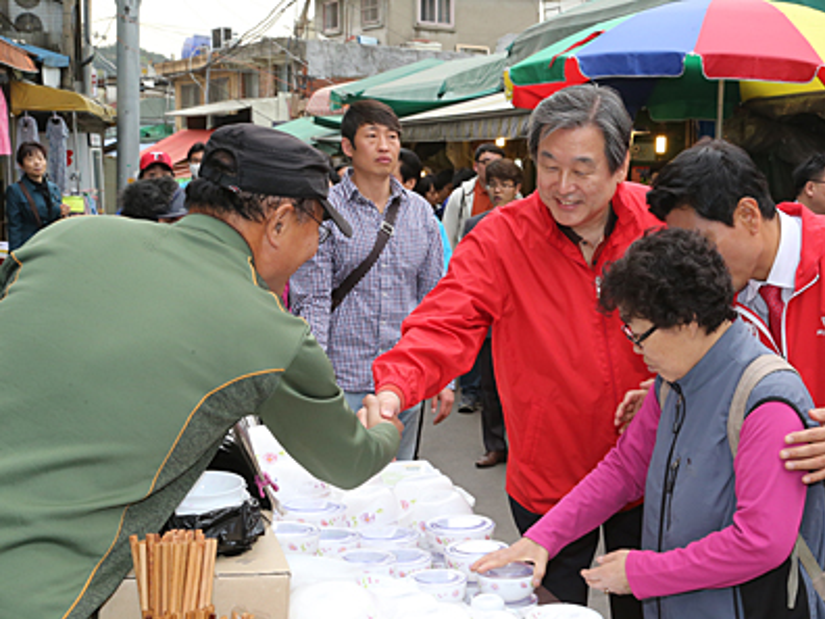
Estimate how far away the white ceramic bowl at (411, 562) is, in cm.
227.4
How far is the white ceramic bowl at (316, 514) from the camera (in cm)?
255.3
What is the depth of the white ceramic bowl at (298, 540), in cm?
223.8
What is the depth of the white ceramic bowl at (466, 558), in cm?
225.0
